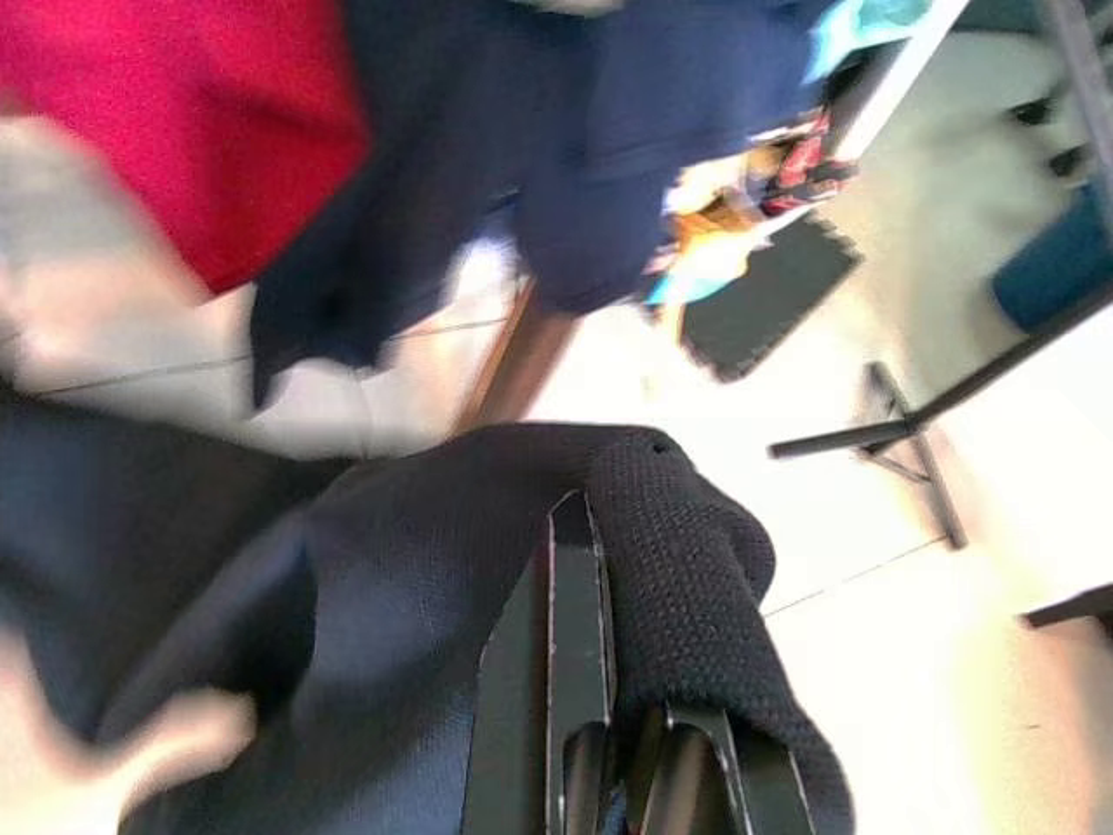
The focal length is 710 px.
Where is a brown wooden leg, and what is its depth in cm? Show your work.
Location: (515, 369)
Edge pixels: (489, 356), (543, 384)
Size in the image = sqrt((543 - 489)^2 + (384 - 356)^2) = 61 px
Actual size ≈ 5.9 cm
Depth = focal length * actual size / size in the image = 710 * 5.9 / 61 = 68.7 cm
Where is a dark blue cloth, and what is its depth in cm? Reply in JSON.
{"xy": [496, 96], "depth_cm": 26.3}
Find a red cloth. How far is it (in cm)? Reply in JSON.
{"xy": [221, 108], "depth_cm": 24.7}
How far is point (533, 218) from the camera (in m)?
0.353
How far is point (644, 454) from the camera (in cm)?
10.2
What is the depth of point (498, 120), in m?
0.272
